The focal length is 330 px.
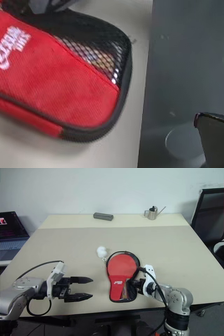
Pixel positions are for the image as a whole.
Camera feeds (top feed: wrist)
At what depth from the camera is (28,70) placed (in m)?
0.20

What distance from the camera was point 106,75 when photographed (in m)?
0.22

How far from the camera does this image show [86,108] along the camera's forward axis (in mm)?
201

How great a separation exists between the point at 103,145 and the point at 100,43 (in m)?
0.07

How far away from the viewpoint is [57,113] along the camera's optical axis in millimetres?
189

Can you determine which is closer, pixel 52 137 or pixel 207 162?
pixel 207 162

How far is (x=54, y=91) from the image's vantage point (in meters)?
0.20

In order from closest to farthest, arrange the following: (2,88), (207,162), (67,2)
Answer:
(207,162)
(2,88)
(67,2)

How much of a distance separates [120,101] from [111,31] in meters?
0.06

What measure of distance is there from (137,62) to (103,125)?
0.308 ft

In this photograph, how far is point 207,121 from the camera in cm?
10.4

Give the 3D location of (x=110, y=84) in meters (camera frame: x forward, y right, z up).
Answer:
(0.220, -0.001, -0.001)

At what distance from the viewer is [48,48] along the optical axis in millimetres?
210

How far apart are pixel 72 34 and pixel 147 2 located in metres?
0.14

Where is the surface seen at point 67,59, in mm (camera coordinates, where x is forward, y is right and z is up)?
(213, -29, 16)

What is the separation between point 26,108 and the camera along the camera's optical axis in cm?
18.2

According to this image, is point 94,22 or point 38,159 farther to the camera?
point 94,22

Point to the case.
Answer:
(20, 56)
